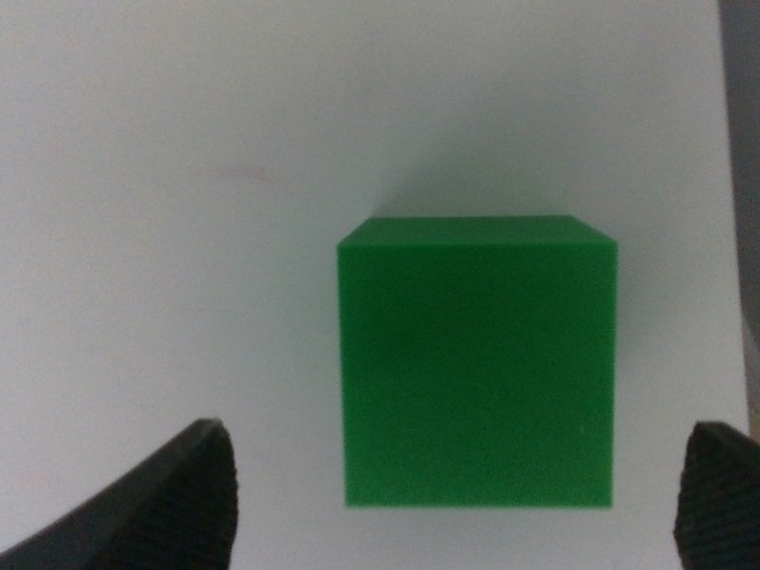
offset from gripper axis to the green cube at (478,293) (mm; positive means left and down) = (-4, -23)
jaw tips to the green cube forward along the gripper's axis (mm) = 20
